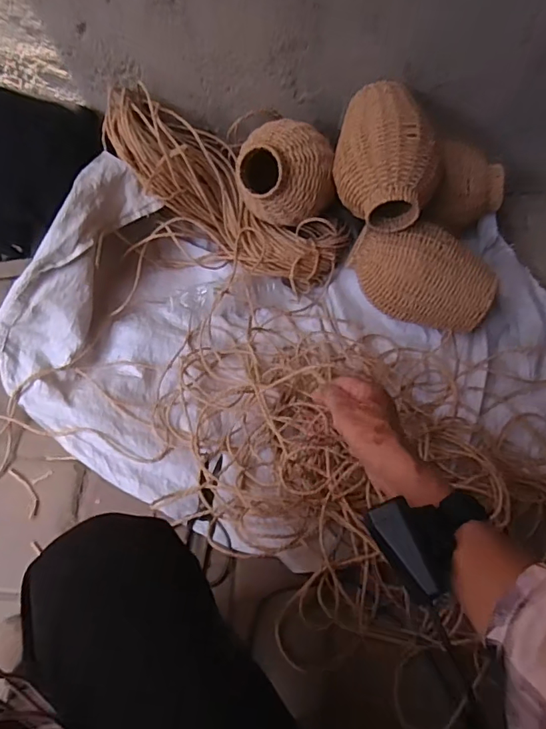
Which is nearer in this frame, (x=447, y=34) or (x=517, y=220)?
(x=447, y=34)

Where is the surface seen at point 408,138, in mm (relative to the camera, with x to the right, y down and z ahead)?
(211, -350, 763)

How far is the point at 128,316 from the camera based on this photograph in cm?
94.5

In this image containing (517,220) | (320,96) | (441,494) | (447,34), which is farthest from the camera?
(517,220)

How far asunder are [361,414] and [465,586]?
0.160 m

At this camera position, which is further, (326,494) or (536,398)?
(536,398)

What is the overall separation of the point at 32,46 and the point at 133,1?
0.208m

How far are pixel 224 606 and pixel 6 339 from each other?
0.574 m

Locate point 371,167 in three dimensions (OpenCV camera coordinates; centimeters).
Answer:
(15.8, -31.4, 78.3)

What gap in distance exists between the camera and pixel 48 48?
0.848m

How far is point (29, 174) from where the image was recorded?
2.733 feet

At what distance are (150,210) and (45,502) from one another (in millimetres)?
538

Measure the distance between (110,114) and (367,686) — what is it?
100.5cm

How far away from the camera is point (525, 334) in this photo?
3.242 feet

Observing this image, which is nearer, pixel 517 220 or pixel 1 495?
pixel 1 495

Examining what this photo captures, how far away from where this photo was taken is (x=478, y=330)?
955 millimetres

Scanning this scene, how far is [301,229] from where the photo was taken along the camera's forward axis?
36.86 inches

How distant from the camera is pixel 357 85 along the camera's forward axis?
89.6 cm

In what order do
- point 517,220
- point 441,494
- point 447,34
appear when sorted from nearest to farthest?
1. point 441,494
2. point 447,34
3. point 517,220

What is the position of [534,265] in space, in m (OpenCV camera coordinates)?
(0.609, -0.230, 1.143)

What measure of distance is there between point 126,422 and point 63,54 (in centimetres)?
65.0

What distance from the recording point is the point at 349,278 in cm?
98.5

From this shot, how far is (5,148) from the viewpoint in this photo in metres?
0.835
